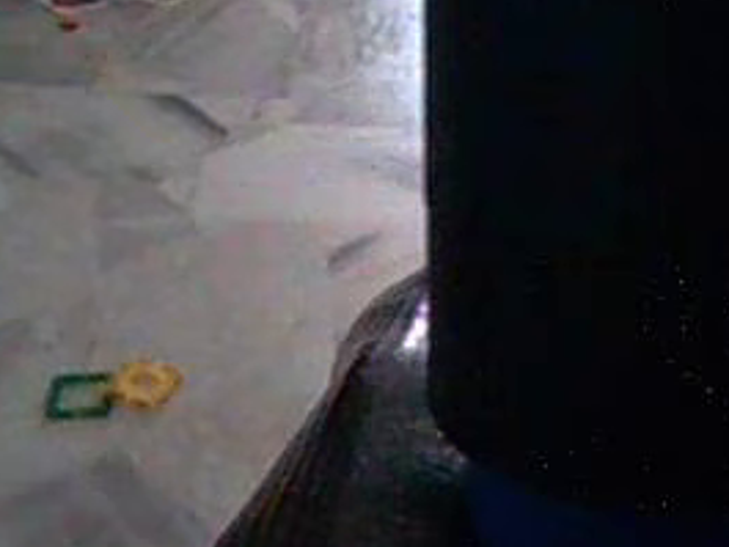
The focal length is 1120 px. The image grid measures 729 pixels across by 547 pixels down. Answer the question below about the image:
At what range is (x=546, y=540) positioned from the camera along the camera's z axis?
60 mm

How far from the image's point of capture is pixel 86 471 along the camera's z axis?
1212 millimetres

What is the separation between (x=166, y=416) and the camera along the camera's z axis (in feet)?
4.202

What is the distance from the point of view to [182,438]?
4.107 feet

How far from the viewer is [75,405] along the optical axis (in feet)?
4.251

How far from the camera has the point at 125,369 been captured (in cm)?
134.3

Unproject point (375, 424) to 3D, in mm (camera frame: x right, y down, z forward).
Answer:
(1, 9, 69)

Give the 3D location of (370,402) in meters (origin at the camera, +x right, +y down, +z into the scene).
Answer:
(0.000, 0.008, 0.071)

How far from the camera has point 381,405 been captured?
0.231ft

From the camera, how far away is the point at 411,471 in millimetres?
65

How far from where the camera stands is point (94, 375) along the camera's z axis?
133.9 cm
